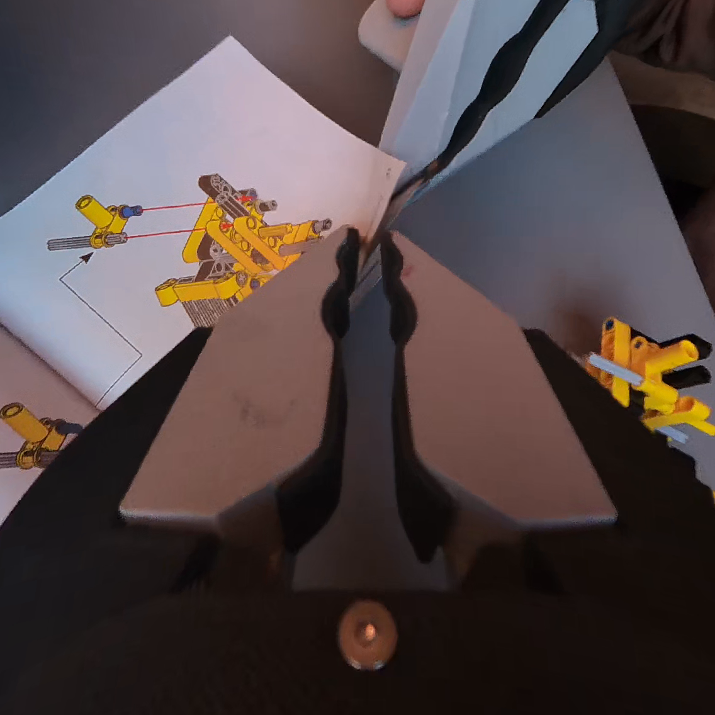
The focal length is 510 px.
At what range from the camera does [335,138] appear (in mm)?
220

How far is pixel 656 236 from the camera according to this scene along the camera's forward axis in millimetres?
290

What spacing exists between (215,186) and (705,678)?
0.629 feet

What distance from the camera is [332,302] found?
103 millimetres

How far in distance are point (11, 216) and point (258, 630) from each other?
6.54 inches

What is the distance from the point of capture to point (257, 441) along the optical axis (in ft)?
0.253

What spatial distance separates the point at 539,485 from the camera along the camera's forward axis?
0.070m

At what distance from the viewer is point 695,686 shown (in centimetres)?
5.1

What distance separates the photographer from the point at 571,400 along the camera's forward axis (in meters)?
0.082

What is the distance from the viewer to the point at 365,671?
0.173 ft

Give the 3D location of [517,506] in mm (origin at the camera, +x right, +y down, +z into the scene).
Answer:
(21, 18, 69)

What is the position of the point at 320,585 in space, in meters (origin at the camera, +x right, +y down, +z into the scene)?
(-0.011, 0.069, 0.173)

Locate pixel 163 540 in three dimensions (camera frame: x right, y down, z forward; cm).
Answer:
(-2.3, 2.2, 6.7)

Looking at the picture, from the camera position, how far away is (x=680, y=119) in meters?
0.428
